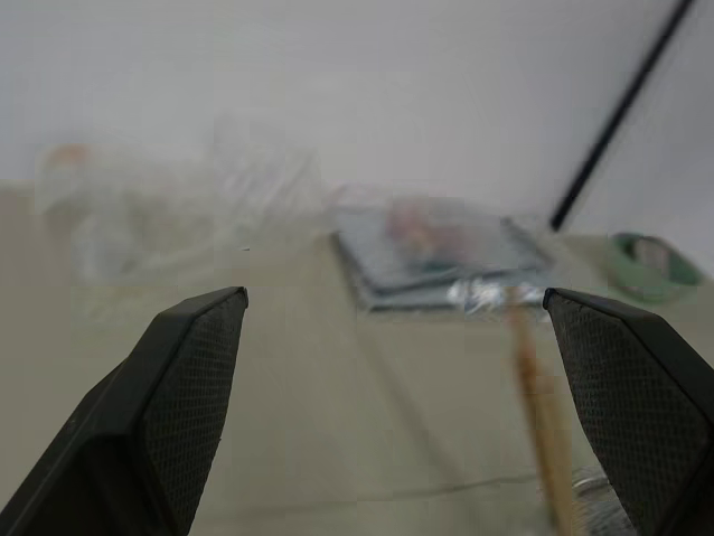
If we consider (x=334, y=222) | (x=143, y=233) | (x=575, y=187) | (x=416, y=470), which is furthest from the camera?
(x=575, y=187)

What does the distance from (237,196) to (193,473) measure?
0.433m

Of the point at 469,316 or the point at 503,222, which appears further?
the point at 503,222

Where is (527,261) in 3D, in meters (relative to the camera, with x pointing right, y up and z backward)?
(0.264, 0.010, -0.681)

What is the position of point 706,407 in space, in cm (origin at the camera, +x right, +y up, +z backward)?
(4.7, -1.9, -5.8)

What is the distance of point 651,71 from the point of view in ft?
2.484

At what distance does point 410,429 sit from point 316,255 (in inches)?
10.25

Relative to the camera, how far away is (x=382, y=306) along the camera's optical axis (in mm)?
506

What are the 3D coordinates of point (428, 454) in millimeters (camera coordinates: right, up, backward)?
(59, -154, -361)

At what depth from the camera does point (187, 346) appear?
2.75 inches

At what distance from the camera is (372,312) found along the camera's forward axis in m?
0.500

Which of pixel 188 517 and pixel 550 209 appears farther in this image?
pixel 550 209

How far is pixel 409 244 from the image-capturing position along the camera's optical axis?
23.12 inches

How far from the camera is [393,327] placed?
0.487 metres

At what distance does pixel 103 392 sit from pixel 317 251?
514mm

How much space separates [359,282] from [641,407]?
466 millimetres

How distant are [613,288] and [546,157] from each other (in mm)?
269

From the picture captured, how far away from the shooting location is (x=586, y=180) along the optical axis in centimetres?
84.2

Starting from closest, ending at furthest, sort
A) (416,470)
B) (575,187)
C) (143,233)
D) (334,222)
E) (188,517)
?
1. (188,517)
2. (416,470)
3. (143,233)
4. (334,222)
5. (575,187)

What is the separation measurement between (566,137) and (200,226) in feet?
2.129

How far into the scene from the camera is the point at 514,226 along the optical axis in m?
0.776

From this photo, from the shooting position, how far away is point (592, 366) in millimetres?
84

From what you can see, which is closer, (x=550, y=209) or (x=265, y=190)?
(x=265, y=190)
